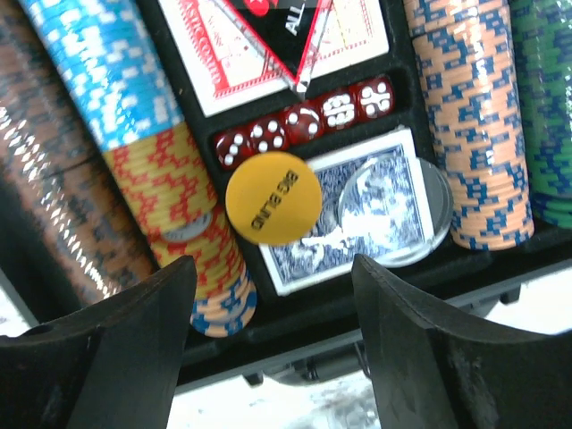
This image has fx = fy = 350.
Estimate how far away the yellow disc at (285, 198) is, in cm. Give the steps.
Actual span: about 4.7 cm
Endpoints: (226, 198), (321, 198)
Span in the image = 321 - 226 = 95 px
Depth = focal length * actual span / span in the image = 350 * 4.7 / 95 = 17.3 cm
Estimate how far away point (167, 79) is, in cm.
15.5
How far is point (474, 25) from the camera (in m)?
0.140
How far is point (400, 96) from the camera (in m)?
0.170
